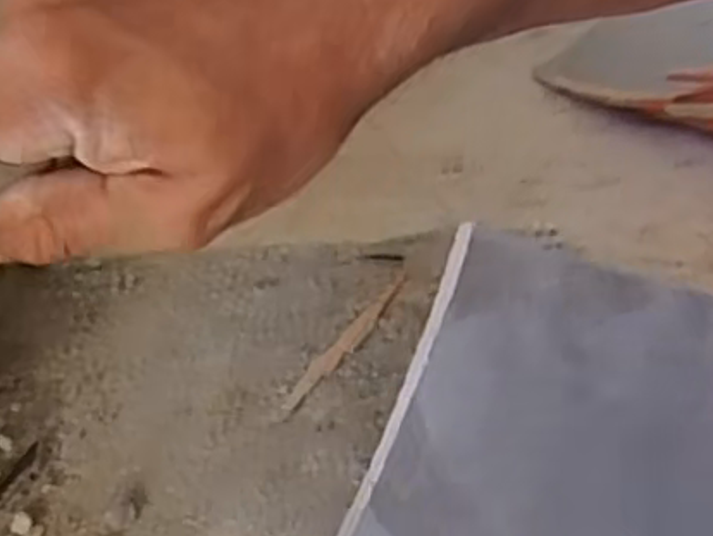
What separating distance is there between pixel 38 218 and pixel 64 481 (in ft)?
0.89

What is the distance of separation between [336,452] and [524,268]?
5.13 inches

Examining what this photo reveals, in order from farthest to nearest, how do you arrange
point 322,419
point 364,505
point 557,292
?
point 322,419 → point 557,292 → point 364,505

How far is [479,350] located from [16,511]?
0.23 metres

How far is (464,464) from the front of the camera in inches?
15.80

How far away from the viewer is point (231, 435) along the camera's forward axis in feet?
1.63

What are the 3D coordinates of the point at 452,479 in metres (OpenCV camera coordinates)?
(0.037, 0.082, 0.396)

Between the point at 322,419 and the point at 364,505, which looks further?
the point at 322,419

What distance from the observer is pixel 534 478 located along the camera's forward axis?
42.6 centimetres

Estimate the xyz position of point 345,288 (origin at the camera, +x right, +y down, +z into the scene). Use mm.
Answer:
(-7, 11, 558)

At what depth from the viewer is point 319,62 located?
0.26m

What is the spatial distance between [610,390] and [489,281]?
0.09m

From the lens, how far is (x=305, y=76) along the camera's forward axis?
0.26m

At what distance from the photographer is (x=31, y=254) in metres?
0.26

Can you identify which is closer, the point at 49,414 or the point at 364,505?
the point at 364,505

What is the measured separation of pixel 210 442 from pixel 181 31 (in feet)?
0.95

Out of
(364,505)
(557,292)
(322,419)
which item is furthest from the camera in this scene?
(322,419)

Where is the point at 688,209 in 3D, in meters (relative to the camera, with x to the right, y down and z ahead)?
(0.332, -0.059, 1.040)

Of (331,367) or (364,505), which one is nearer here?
(364,505)

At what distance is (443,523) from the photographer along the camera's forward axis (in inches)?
15.32

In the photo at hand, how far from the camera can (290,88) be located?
0.26 metres

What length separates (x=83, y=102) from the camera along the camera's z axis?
0.23 meters

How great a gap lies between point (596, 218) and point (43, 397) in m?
0.67
